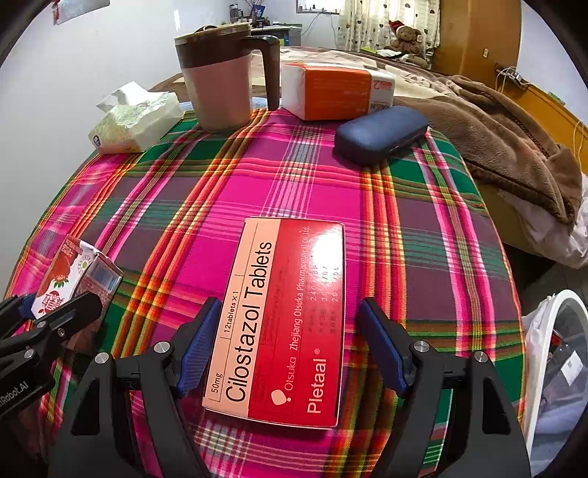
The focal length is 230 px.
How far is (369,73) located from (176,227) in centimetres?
26.5

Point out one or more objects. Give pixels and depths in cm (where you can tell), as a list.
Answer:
- dark blue glasses case [380, 134]
- white trash bin [554, 353]
- plaid tablecloth [312, 176]: 18.2 cm
- orange-and-white box [334, 90]: 20.5 cm

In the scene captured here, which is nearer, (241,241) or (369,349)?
(369,349)

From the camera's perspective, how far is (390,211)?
0.158 metres

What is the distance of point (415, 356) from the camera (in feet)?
0.216

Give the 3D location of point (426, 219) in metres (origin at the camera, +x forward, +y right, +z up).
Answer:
(0.152, 0.108, 0.019)

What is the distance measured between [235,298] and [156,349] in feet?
0.151

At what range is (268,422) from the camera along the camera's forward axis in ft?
0.229

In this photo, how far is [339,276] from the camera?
0.108 meters

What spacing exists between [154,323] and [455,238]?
0.217 meters

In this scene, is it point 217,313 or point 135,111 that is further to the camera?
point 135,111

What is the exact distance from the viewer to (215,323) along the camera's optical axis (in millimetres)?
98

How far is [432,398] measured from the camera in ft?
0.148

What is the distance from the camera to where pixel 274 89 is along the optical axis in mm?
202

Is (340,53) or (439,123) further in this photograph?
(340,53)

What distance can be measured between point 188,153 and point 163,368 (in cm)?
22.0

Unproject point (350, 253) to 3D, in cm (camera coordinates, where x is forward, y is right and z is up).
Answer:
(13.7, 3.9, -0.6)

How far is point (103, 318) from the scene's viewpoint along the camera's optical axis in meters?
0.109
